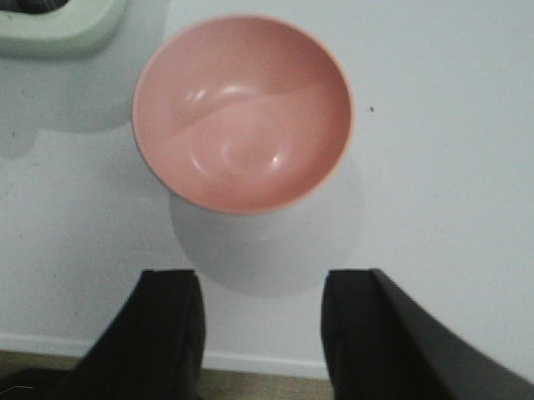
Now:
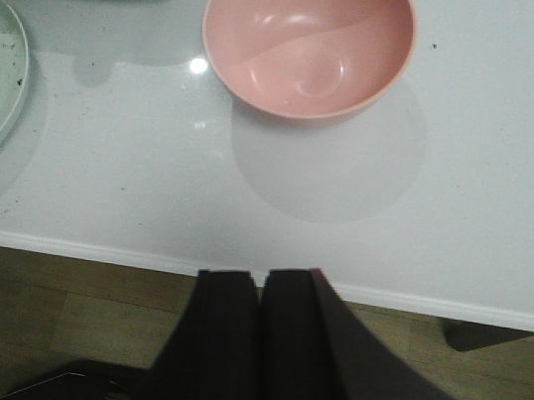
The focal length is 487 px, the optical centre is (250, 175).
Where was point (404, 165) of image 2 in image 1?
[342, 237]
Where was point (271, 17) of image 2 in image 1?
[204, 90]
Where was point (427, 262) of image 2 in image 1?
hidden
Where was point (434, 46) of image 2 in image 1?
[371, 109]
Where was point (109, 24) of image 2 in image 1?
[30, 86]
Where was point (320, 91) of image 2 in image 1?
[257, 165]
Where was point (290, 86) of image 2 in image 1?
[227, 160]
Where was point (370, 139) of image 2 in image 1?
[309, 211]
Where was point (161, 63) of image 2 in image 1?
[90, 131]
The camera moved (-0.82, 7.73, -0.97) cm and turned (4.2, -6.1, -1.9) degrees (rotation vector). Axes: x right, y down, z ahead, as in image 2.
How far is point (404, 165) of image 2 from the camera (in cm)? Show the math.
In image 1: (342, 237)
Lens distortion: small
Without the rotation = (342, 237) rotated by (-4.2, 6.1, 1.9) degrees = (396, 280)
Parallax in y = 280 − 165 = 115 px
Pixels from centre = 280 − 175 = 105 px
Depth = (focal length × move down − pixels from centre × move ahead) / parallax = (487 × 7.73 − 105 × (-0.97)) / 115 = (3764.51 − (-101.85)) / 115 = 3866.36 / 115 = 33.6 cm
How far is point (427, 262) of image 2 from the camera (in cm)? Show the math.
In image 1: hidden, so can't triangulate
Depth ≈ 31.4 cm
